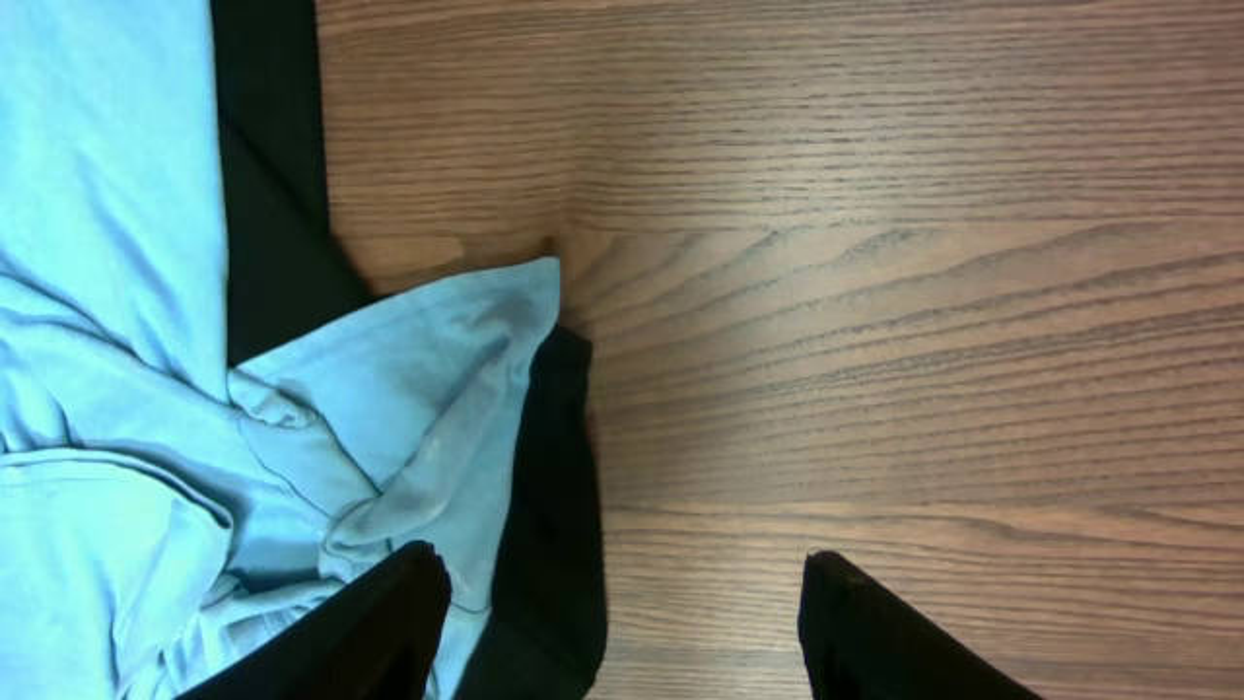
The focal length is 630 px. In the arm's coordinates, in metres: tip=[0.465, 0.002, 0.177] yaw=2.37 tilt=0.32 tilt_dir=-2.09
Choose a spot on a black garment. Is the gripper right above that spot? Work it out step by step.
Black garment: pixel (296, 282)
Where the gripper would land: (657, 367)
Error right in the image ≈ -0.151 m
Error up in the image ≈ 0.036 m
Image right, in the arm's axes = (cos(yaw), sin(yaw)) = (cos(2.37), sin(2.37)) = (-0.717, 0.697)
Image up, in the arm's axes = (-sin(yaw), cos(yaw)) = (-0.697, -0.717)
Move = error right · image right + error up · image up = -0.151 · (-0.717, 0.697) + 0.036 · (-0.697, -0.717) = (0.083, -0.131) m
New position = tip + move = (0.465, 0.002) + (0.083, -0.131) = (0.548, -0.129) m
Length of the move = √(0.083² + (-0.131)²) = 0.155 m
Lined up (within 0.02 m)? 0.155 ≥ 0.02, so no
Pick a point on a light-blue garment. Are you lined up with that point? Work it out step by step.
Light-blue garment: pixel (214, 487)
Where the gripper would land: (657, 367)
Error right in the image ≈ -0.197 m
Error up in the image ≈ -0.056 m
Image right, in the arm's axes = (cos(yaw), sin(yaw)) = (cos(2.37), sin(2.37)) = (-0.717, 0.697)
Image up, in the arm's axes = (-sin(yaw), cos(yaw)) = (-0.697, -0.717)
Move = error right · image right + error up · image up = -0.197 · (-0.717, 0.697) + (-0.056) · (-0.697, -0.717) = (0.180, -0.097) m
New position = tip + move = (0.465, 0.002) + (0.180, -0.097) = (0.645, -0.095) m
Length of the move = √(0.180² + (-0.097)²) = 0.204 m
Lined up (within 0.02 m)? 0.204 ≥ 0.02, so no
